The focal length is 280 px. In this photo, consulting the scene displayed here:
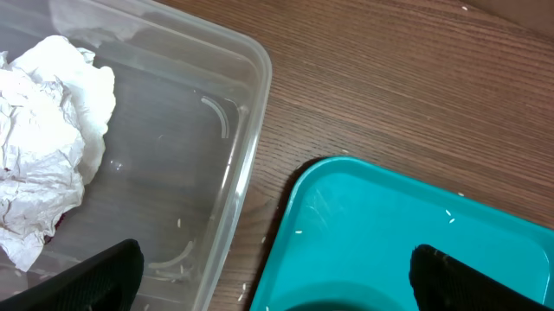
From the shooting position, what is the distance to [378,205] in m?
0.264

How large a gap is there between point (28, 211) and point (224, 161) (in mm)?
134

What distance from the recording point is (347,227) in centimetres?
25.8

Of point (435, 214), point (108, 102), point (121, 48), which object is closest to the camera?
point (108, 102)

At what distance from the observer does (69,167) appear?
0.589 ft

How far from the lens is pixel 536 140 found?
29.9 cm

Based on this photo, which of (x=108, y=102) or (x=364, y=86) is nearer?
(x=108, y=102)

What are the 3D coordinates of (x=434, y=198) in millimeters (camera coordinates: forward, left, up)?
(266, -150, -40)

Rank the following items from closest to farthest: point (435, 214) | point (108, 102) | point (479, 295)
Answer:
point (479, 295) < point (108, 102) < point (435, 214)

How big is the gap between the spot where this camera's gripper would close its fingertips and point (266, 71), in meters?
0.097

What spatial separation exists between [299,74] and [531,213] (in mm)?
284

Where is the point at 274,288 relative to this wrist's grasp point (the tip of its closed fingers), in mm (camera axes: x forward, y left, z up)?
(151, 2, -82)

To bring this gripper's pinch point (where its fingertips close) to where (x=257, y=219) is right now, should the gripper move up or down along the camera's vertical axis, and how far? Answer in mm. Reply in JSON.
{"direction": "down", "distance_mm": 23}

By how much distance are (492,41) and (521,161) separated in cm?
13.1

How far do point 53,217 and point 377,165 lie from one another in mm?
249

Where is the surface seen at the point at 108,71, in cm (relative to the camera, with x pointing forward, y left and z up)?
(21.0, 12.7, 6.4)

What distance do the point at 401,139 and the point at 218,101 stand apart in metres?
0.178

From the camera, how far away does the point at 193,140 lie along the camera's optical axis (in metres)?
0.241

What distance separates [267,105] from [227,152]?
0.186 feet

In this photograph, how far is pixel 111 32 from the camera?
23.7 cm

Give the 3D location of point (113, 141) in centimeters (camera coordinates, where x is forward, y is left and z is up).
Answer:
(23.1, 13.6, 1.3)

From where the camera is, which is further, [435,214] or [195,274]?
[435,214]

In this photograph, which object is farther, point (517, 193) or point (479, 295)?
point (517, 193)

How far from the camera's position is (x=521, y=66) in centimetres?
30.1

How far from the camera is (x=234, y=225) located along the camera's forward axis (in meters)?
0.144

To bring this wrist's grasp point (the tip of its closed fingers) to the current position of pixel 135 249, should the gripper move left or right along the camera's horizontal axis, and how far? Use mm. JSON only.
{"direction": "left", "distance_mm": 46}

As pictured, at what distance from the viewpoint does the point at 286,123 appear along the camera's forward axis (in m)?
0.259
